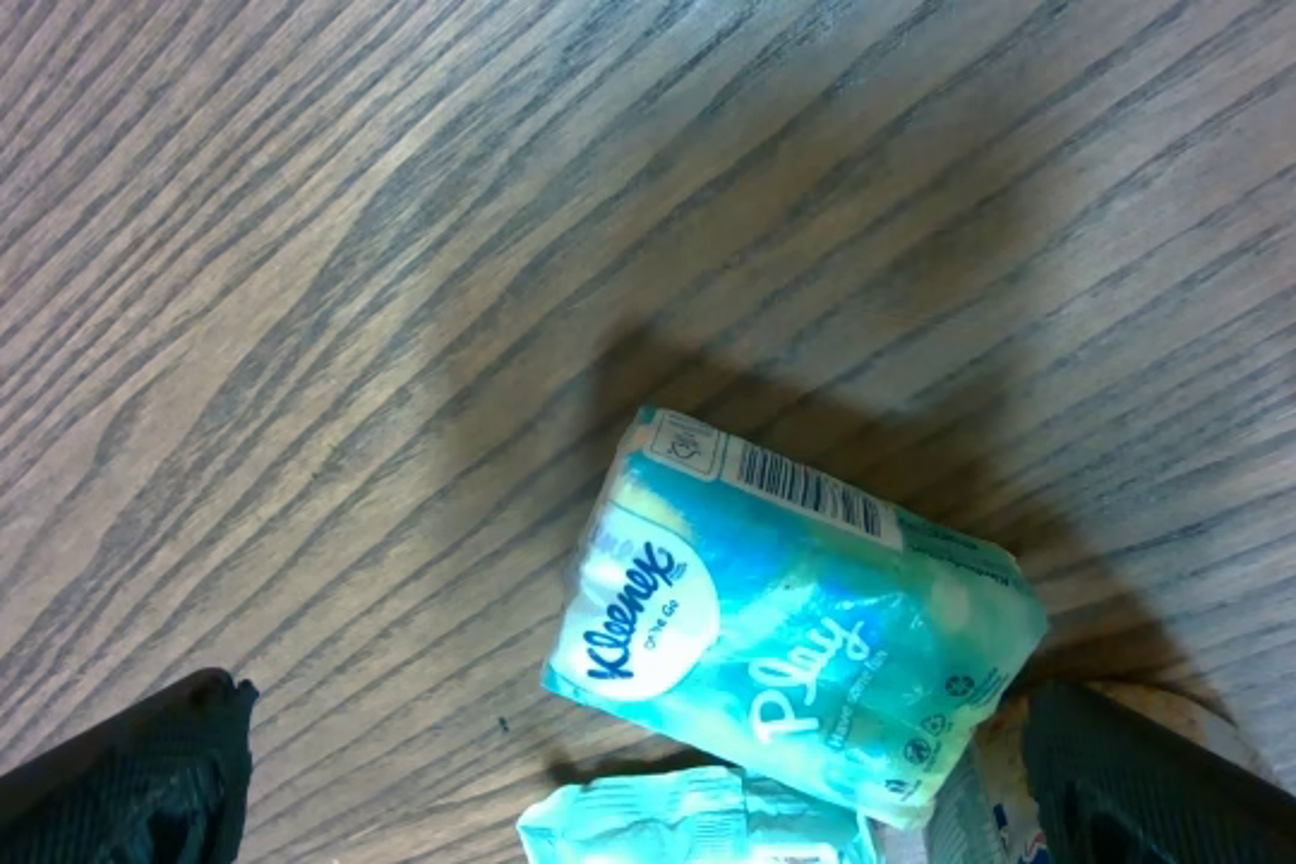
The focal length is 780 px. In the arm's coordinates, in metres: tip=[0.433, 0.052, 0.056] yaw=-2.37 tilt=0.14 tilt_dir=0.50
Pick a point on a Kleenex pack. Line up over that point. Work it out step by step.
Kleenex pack: at (783, 637)
Going straight down, the gripper lands at: (683, 564)
Offset right in the image ≈ 0.016 m
Offset up in the image ≈ -0.012 m
Image right, in the arm's axes = (cos(yaw), sin(yaw)) = (cos(-2.37), sin(-2.37)) = (-0.717, -0.697)
Image up, in the arm's axes = (-sin(yaw), cos(yaw)) = (0.697, -0.717)
Move = offset right * image right + offset up * image up = 0.016 * (-0.717, -0.697) + (-0.012) * (0.697, -0.717) = (-0.020, -0.003) m
Goal = tip + move = (0.433, 0.052) + (-0.020, -0.003) = (0.413, 0.049) m
Length of the move = sqrt((-0.020)^2 + (-0.003)^2) = 0.02022 m
Lined up before moving (within 0.02 m)? 0.02022 >= 0.02, so no
